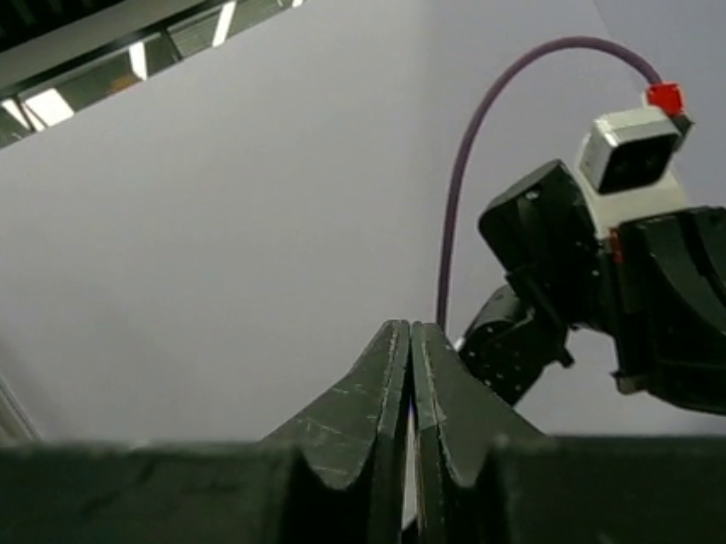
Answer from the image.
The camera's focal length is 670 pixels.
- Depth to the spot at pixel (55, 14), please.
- approximately 134.9 in
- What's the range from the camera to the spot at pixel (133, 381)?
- approximately 34.3 in
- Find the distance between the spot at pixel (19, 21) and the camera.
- approximately 130.2 in
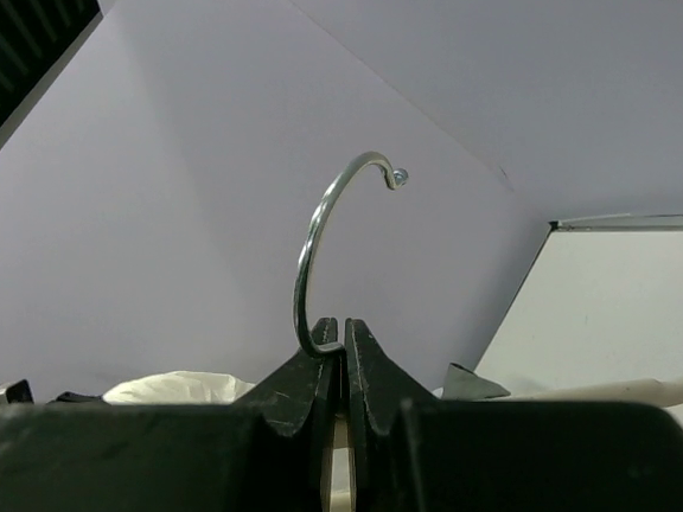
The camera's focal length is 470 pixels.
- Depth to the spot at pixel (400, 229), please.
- approximately 37.1 in
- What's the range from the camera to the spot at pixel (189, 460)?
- approximately 1.2 in
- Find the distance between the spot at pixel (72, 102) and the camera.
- approximately 28.6 in
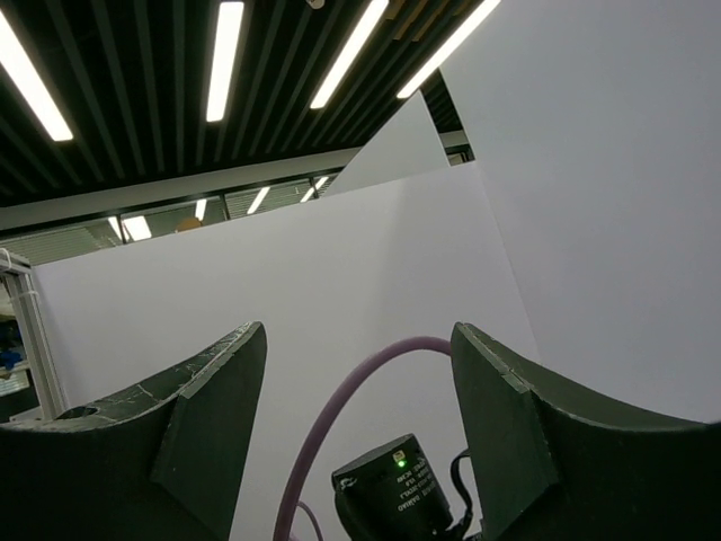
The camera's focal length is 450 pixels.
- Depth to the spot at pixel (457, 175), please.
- approximately 42.6 in
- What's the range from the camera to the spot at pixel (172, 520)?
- approximately 3.0 in
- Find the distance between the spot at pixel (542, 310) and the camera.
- approximately 42.3 in
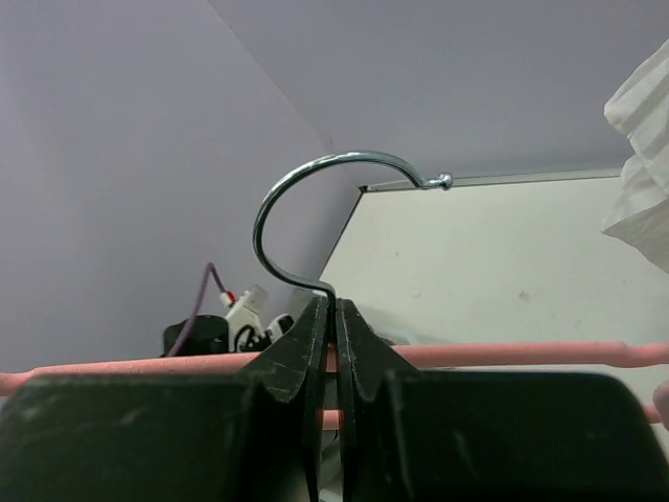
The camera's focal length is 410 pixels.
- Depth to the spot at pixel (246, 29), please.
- approximately 33.4 in
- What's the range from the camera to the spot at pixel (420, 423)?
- approximately 1.3 in
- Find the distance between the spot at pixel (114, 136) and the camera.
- approximately 27.8 in
